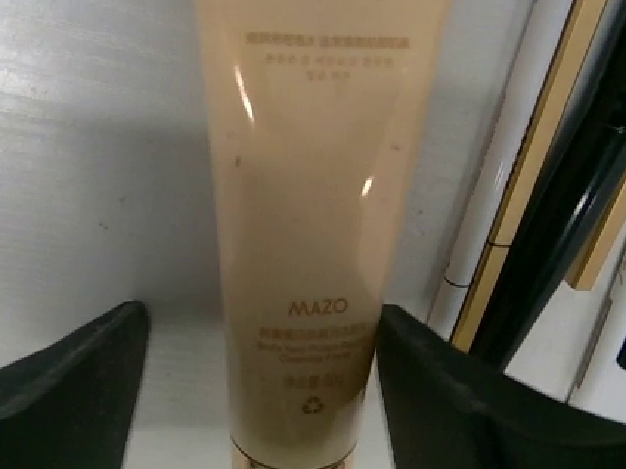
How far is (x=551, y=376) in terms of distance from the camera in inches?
7.22

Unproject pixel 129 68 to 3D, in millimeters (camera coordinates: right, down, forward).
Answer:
(-37, -33, 114)

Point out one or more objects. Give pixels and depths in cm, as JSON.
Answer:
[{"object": "beige tube", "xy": [310, 149], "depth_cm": 11.0}]

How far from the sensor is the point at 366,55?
10.8 cm

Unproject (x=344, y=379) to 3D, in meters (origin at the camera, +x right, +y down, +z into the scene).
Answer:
(0.007, 0.033, 0.131)

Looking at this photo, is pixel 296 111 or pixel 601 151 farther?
pixel 601 151

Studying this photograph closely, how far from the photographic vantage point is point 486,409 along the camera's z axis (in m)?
0.079

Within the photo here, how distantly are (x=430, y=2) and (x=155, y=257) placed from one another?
8.2cm

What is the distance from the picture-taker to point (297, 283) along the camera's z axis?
0.388 ft

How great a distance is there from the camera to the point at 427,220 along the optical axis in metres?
0.145

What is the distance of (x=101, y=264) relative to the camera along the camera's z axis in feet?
0.445

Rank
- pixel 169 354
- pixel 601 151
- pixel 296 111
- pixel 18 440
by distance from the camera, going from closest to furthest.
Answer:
pixel 18 440 → pixel 296 111 → pixel 601 151 → pixel 169 354

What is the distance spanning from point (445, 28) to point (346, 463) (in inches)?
4.16

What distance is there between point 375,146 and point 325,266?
2.6cm

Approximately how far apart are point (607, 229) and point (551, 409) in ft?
0.280

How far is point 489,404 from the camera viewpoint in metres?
0.080

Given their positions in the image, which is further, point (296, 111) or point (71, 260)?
point (71, 260)

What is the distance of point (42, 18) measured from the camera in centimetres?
10.6
